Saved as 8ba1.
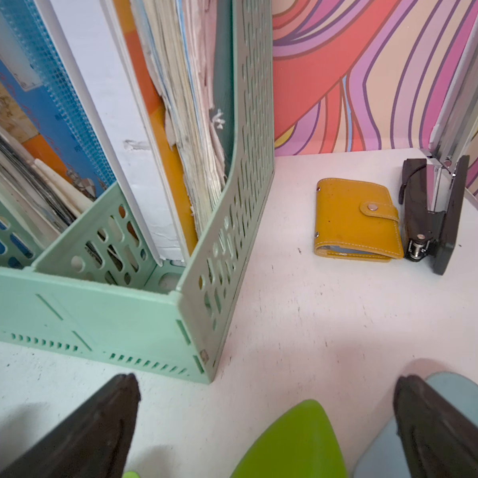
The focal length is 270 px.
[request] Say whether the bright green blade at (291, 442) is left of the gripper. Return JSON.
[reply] {"result": false}
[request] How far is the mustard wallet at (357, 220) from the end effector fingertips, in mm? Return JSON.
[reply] {"result_mm": 218}
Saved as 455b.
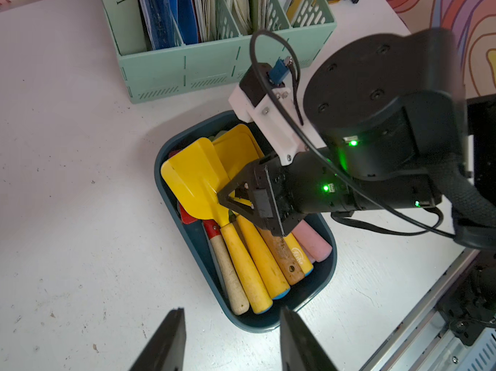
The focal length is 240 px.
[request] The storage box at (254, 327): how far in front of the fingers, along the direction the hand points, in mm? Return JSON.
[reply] {"result_mm": 113}
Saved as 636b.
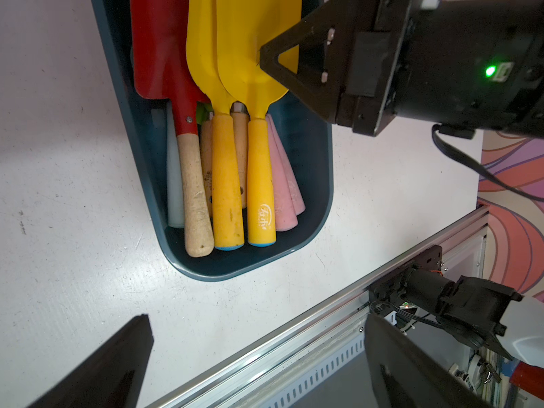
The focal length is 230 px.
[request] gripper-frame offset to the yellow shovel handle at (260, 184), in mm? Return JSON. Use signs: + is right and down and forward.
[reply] {"right_mm": 4, "down_mm": -13, "forward_mm": 114}
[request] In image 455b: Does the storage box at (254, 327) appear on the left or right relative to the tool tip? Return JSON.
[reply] {"result": "right"}
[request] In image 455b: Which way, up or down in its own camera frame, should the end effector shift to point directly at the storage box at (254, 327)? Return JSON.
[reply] {"result": "down"}
